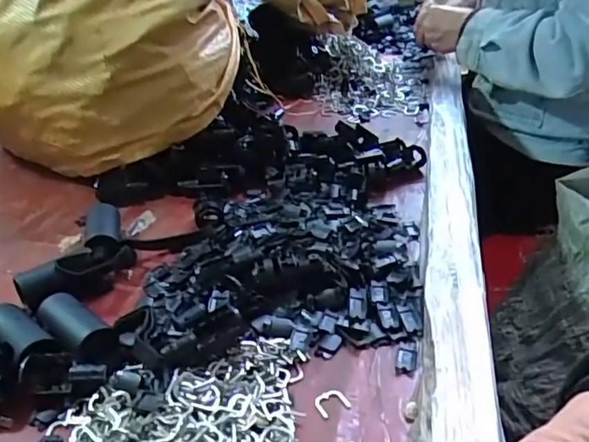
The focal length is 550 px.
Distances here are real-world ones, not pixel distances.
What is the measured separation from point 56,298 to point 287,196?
0.791 feet

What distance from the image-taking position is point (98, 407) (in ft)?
1.110

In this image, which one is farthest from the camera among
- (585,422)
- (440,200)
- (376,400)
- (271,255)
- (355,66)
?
(355,66)

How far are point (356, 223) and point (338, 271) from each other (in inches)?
3.00

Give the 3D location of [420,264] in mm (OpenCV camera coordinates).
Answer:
(105, 36, 458)

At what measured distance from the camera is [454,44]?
83.2 cm

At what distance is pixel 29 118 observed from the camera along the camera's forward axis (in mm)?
579

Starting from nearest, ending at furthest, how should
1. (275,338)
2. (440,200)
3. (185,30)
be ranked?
(275,338) < (440,200) < (185,30)

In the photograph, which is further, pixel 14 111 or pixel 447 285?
pixel 14 111

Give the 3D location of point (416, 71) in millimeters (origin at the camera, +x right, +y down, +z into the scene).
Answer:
(205, -250, 923)

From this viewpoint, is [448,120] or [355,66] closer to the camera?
[448,120]

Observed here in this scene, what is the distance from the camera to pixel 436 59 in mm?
935

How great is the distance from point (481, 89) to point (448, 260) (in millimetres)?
461

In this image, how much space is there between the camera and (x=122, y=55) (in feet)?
1.770

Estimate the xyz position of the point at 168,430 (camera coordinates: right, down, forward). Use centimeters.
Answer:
(-7.0, 11.6, 30.6)

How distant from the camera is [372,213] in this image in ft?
1.740

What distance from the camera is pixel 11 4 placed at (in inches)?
21.69

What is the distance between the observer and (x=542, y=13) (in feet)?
2.235

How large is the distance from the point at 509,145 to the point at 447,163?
11.45 inches

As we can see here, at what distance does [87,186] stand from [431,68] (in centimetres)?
59.6

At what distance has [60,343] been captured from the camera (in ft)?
1.198

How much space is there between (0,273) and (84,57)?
0.220 m

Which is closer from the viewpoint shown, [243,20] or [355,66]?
[243,20]
